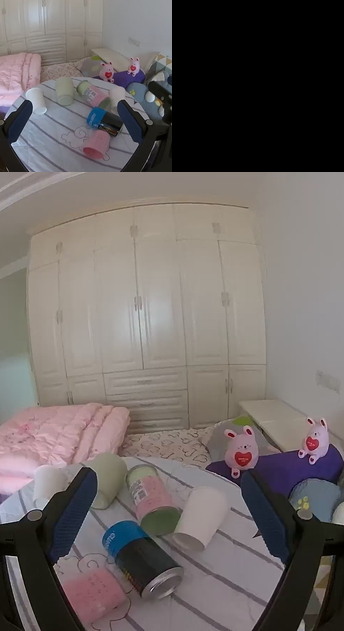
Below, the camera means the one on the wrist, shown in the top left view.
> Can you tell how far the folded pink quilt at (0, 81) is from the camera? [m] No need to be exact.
0.77 meters
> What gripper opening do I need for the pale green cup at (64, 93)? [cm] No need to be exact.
7 centimeters
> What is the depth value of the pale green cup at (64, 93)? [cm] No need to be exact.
37 centimeters
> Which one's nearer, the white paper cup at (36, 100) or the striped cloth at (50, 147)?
the striped cloth
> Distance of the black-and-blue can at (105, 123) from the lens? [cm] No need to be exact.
25 centimeters
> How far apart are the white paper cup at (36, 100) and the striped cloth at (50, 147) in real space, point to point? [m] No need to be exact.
0.17 meters
